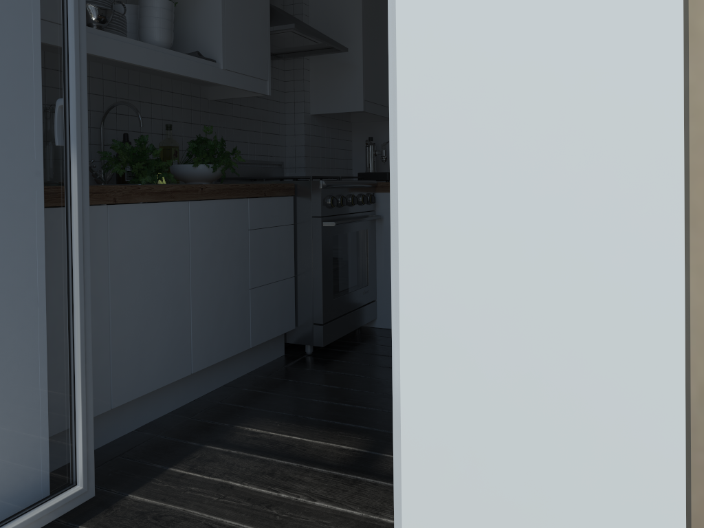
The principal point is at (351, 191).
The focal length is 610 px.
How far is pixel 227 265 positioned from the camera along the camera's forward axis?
2563 millimetres

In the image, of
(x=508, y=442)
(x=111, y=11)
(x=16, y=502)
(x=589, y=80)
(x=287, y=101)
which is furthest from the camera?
(x=16, y=502)

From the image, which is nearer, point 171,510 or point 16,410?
point 171,510

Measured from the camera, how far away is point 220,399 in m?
2.47

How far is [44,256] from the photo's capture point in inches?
413

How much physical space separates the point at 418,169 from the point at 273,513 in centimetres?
148

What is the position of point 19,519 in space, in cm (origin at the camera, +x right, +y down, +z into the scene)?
(-78, 77, 141)

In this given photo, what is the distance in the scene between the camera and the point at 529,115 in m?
0.41

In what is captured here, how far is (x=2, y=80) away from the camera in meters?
10.9

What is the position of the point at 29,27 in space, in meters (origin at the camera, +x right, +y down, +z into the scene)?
(-5.81, -2.96, 10.93)

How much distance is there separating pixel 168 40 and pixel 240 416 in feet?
4.94

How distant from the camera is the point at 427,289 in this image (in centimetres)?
44

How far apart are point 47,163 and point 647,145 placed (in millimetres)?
11187

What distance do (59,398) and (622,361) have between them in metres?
10.9

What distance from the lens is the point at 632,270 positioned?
38 cm

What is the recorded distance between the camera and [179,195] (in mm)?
2284

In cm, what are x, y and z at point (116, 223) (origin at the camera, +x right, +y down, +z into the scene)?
(-78, 11, 201)

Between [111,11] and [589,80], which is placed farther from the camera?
[111,11]

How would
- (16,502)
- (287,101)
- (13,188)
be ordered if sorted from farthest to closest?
(13,188) > (16,502) > (287,101)

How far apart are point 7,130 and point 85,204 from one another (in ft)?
35.7

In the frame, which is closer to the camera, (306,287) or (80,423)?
(80,423)

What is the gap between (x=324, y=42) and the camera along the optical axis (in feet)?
11.0

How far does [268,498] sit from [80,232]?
0.89 meters
